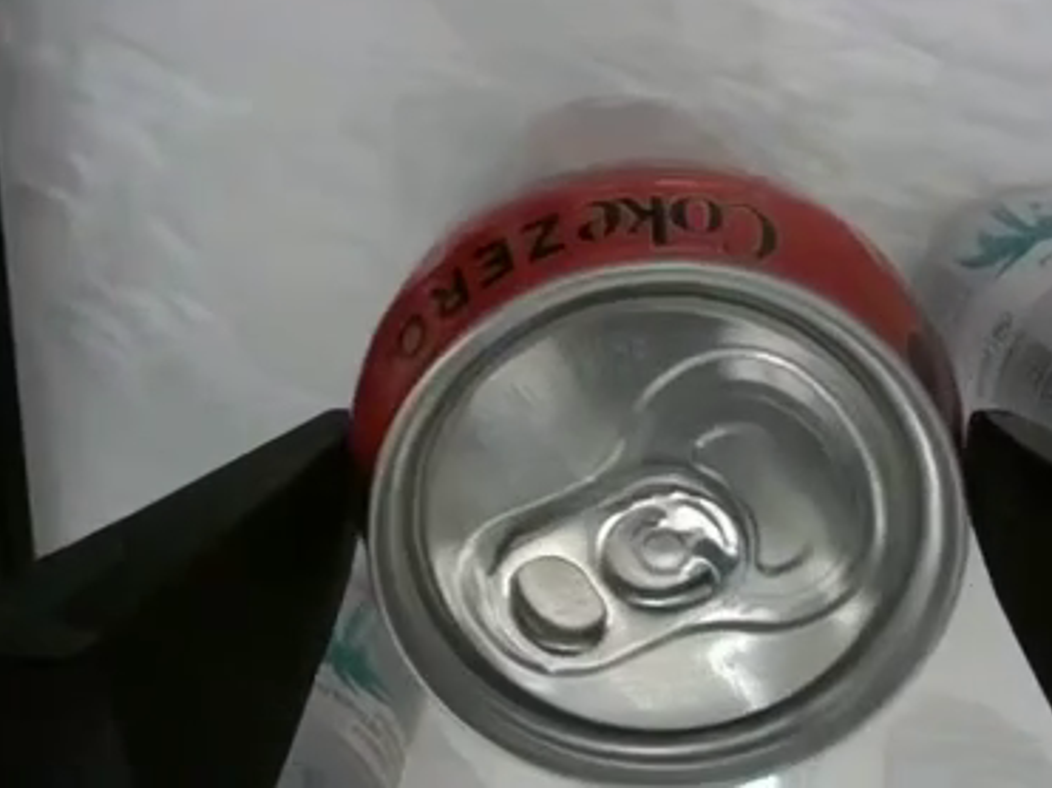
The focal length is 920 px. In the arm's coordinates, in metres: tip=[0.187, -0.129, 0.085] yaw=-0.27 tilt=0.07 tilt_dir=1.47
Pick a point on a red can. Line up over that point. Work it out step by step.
Red can: at (656, 517)
Where the gripper would land: (657, 446)
Error right in the picture ≈ -0.001 m
Error up in the picture ≈ 0.000 m
Picture right, in the arm's axes = (cos(yaw), sin(yaw)) = (cos(-0.27), sin(-0.27)) = (0.964, -0.267)
Picture up, in the arm's axes = (-sin(yaw), cos(yaw)) = (0.267, 0.964)
Move = error right × picture right + error up × picture up = -0.001 × (0.964, -0.267) + 0.000 × (0.267, 0.964) = (-0.001, 0.000) m
New position = tip + move = (0.187, -0.129) + (-0.001, 0.000) = (0.186, -0.129) m
Distance to move = √((-0.001)² + 0.000²) = 0.001 m
Already lined up (within 0.02 m)? 0.001 < 0.02, so yes
